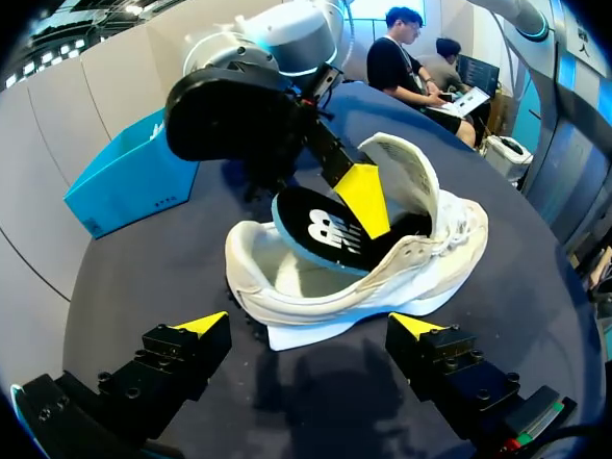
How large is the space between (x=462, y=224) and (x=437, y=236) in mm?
53

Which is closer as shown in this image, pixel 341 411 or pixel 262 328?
pixel 341 411

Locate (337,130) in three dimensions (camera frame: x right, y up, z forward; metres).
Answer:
(0.074, 0.234, 0.481)

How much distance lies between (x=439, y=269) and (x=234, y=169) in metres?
0.39

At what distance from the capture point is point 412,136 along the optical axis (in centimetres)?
43.9

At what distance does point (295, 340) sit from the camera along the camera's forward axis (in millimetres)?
182

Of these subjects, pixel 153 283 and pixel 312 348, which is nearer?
pixel 312 348

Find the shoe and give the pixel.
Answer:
(364, 276)

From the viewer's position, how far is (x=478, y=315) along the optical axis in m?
0.18

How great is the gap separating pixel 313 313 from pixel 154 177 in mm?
354

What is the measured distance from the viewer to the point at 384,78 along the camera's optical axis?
1024 millimetres

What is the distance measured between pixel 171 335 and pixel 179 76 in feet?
8.94

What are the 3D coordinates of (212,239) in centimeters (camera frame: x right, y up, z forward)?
(-13.4, -1.5, 29.7)

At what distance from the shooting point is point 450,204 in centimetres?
16.4

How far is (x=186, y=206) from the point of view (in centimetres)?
36.0

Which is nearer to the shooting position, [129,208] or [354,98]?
[129,208]

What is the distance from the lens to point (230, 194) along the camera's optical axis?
14.28 inches

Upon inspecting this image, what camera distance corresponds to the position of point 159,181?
322 millimetres
